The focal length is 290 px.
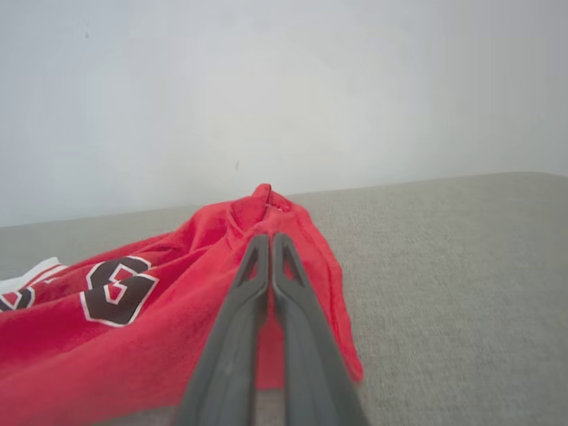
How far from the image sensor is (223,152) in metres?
0.524

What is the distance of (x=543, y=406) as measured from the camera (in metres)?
0.132

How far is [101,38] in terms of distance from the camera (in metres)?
0.456

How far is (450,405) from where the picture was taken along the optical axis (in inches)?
5.53

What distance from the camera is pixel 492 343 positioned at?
0.541 feet

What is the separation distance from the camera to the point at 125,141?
1.739 feet

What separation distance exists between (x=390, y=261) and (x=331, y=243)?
0.187 feet

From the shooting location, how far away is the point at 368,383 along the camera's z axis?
156 millimetres

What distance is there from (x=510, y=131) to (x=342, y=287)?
1.458 feet

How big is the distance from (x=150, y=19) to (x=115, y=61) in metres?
0.090

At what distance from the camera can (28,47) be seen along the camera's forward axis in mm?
469

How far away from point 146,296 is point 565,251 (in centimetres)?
33.8

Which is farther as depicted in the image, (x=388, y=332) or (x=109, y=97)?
(x=109, y=97)

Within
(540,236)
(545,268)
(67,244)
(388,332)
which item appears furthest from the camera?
(67,244)

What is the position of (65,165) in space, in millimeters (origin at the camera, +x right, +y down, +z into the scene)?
(-431, -95, 562)

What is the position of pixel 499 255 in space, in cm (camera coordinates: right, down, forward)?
(17.5, 3.5, 22.7)

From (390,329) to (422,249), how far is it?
3.60 inches

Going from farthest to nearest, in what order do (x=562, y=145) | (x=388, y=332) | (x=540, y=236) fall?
(x=562, y=145) → (x=540, y=236) → (x=388, y=332)

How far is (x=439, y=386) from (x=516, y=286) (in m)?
0.104

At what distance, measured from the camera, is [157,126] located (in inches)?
20.15

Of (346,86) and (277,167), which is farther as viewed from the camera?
(277,167)

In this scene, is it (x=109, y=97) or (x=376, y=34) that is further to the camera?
(x=109, y=97)

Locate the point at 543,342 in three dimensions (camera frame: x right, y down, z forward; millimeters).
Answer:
(157, 78, 161)
